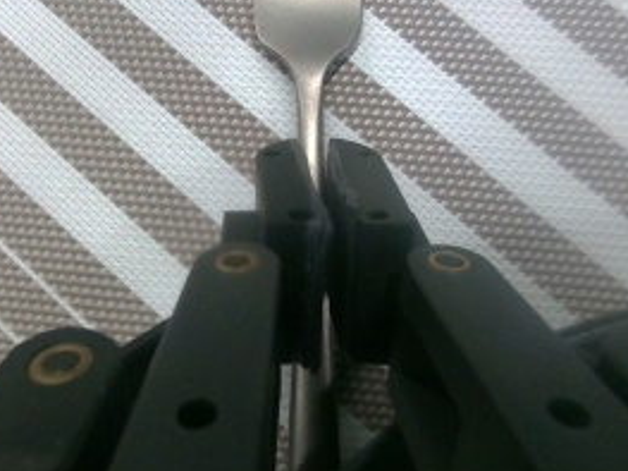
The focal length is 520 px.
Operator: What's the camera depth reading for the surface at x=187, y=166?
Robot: 11.1 cm
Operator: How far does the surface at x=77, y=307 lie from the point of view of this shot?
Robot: 10.8 cm
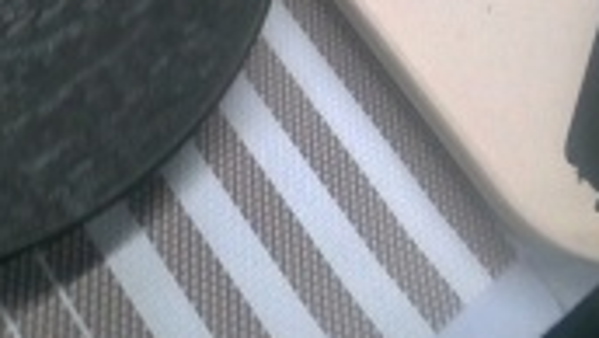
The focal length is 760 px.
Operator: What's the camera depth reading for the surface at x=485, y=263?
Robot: 20.3 cm
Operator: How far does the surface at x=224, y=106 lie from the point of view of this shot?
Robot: 18.9 cm
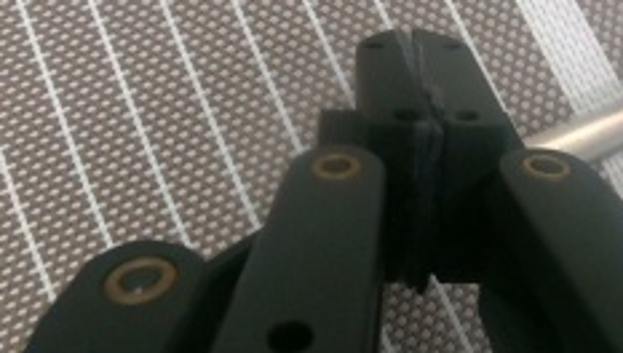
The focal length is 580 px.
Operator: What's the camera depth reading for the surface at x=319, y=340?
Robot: 5.4 cm
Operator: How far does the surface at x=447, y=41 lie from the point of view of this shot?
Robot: 10.4 cm
